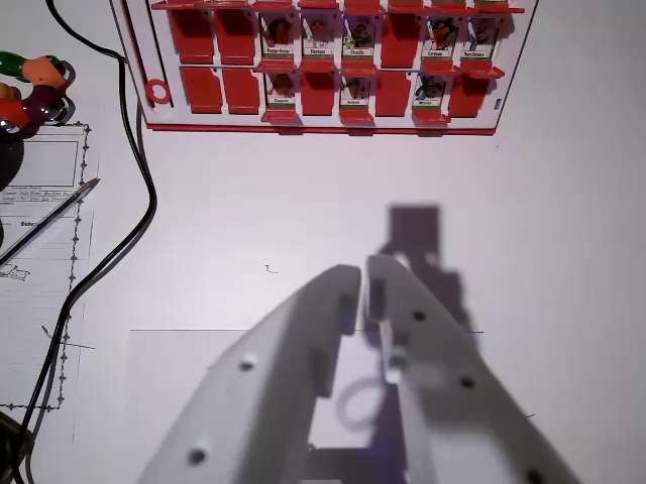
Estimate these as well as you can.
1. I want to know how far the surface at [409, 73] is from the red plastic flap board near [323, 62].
2.8 inches
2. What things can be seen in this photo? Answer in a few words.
Gripper, red flap game board, black cable, pencil, printed paper, colourful round-ended objects, white table
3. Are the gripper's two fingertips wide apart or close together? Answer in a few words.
Close together
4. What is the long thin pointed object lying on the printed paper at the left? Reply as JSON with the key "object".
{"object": "pencil"}
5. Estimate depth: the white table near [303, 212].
12.4 inches
